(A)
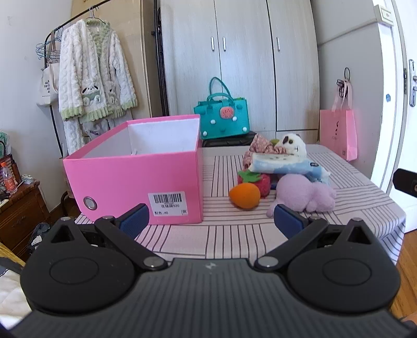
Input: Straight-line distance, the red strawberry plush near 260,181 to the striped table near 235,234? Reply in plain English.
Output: Looks like 107 millimeters.
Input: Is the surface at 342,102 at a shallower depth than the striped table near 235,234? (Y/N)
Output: N
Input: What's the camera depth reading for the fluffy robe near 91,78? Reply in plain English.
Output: Roughly 859 millimeters.
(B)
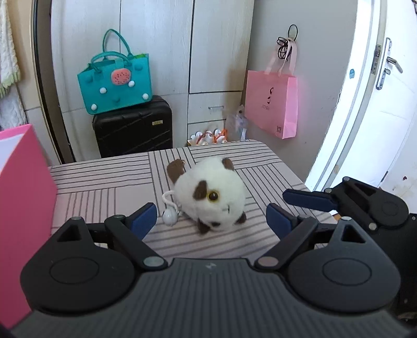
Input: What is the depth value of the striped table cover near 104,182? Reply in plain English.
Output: It's 252 millimeters away.
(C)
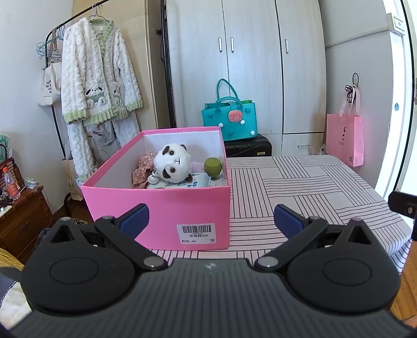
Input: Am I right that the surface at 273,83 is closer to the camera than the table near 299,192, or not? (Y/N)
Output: N
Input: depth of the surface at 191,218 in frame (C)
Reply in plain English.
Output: 234 millimeters from the camera.
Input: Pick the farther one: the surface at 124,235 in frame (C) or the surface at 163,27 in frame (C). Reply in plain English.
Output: I think the surface at 163,27 in frame (C).
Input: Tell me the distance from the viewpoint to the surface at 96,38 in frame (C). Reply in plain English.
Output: Estimated at 795 millimeters.
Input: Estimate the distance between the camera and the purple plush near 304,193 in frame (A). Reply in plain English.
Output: Maybe 265 millimeters.
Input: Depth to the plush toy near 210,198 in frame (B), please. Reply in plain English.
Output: Looks like 170 millimeters.
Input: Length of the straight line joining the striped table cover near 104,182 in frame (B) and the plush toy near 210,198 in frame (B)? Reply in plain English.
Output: Estimated: 174 millimeters.
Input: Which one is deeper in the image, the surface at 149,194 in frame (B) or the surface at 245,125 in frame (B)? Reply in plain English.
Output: Farther: the surface at 245,125 in frame (B)
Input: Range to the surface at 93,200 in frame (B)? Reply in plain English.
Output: The camera is 223 millimeters from the surface at 93,200 in frame (B).
